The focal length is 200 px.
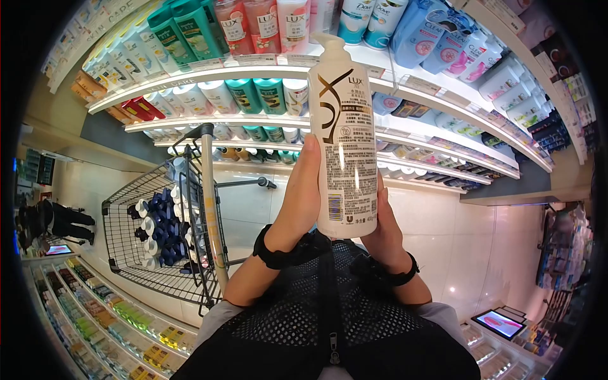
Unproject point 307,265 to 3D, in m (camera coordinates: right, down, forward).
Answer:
(-0.006, 0.139, 0.366)

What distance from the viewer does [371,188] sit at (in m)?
0.179

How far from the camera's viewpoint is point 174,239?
2.270ft

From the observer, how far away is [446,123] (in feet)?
2.112

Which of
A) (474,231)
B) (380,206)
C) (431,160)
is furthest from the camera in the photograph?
(474,231)

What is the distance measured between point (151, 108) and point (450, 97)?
103.0 centimetres

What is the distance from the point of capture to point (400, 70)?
0.382 meters

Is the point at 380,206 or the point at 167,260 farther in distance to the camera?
the point at 167,260

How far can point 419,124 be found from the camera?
694mm

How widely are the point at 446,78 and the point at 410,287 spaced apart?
0.546 metres

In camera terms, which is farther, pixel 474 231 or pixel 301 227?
pixel 474 231

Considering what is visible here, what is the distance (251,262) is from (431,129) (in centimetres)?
83.4

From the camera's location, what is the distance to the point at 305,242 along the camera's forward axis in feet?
0.827

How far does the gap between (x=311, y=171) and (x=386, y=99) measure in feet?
1.858

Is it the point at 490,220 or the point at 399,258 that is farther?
the point at 490,220

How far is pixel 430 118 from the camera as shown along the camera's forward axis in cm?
69.3

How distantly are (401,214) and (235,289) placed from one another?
4.656 feet

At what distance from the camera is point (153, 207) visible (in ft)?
2.260

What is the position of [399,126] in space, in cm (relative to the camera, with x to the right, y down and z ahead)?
(35.3, -27.2, 68.6)

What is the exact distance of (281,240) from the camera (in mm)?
208

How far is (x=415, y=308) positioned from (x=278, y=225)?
0.292m

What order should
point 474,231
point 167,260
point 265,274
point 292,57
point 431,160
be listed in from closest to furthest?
point 265,274 < point 292,57 < point 167,260 < point 431,160 < point 474,231

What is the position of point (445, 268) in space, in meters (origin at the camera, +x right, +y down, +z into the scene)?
(1.241, 0.677, 1.396)
